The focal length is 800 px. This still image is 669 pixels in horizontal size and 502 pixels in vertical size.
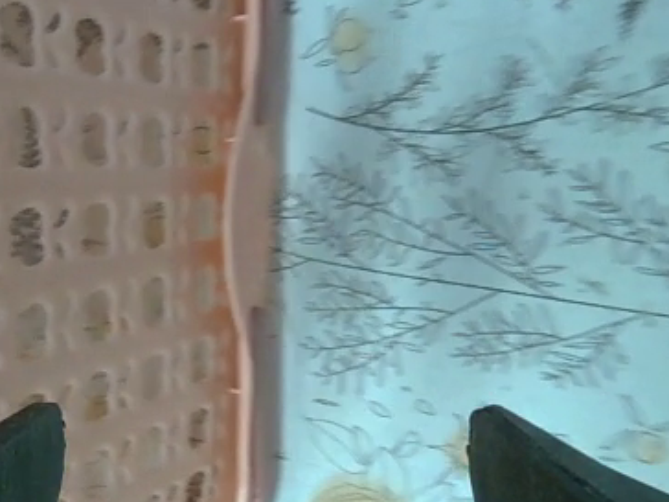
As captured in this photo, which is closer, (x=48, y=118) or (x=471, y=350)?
(x=48, y=118)

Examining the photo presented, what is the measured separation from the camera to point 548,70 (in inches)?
9.09

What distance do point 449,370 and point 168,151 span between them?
0.108 meters

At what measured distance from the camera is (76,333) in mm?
199

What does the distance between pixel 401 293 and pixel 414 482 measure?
63 mm

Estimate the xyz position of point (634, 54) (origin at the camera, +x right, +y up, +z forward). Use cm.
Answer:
(7.9, 5.1, 22.2)

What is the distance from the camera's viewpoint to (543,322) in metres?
0.238

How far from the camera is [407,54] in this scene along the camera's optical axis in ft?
0.806

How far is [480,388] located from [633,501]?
14.9 cm

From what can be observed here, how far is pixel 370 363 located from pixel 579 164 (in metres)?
0.088

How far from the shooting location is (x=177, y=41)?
0.739 ft

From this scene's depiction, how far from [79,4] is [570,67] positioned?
0.131 m

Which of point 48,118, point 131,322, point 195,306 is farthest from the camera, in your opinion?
point 195,306

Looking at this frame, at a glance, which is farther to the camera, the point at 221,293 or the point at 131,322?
the point at 221,293

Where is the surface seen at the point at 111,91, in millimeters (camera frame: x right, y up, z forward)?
(-58, 41, 204)

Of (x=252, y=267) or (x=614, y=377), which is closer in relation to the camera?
(x=614, y=377)

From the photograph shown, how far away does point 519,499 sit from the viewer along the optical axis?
0.120 m

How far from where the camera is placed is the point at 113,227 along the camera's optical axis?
0.209m

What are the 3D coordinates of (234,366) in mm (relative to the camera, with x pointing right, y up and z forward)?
(-34, -39, 263)

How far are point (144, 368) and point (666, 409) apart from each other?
148 millimetres

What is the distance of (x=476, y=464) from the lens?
14.5cm

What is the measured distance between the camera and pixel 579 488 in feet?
0.333

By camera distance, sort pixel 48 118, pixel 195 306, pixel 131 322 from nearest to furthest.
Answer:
pixel 48 118 → pixel 131 322 → pixel 195 306
